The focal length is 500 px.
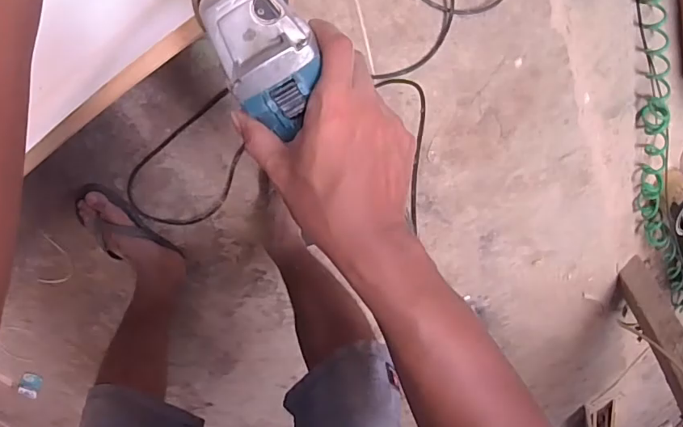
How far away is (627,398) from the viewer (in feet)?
5.580

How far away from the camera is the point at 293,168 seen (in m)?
0.308

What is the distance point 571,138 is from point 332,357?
24.91 inches

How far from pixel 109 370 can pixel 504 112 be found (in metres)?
0.770

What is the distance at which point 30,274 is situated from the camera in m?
0.884

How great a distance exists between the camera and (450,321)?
0.300 meters

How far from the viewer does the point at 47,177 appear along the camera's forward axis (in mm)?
782

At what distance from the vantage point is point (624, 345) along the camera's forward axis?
142.2 centimetres

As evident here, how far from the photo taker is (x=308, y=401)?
0.600m

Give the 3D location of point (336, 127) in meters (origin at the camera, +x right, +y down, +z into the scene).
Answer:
(-0.002, -0.051, 0.294)

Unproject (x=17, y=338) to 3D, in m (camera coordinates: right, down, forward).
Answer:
(-0.762, 0.311, 0.980)

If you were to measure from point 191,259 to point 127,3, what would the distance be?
512 mm

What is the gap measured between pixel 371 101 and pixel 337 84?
0.026 meters

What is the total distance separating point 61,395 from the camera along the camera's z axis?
1.115 metres

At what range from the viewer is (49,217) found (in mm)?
828

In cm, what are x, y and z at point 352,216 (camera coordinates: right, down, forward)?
(0.7, 0.2, 30.2)
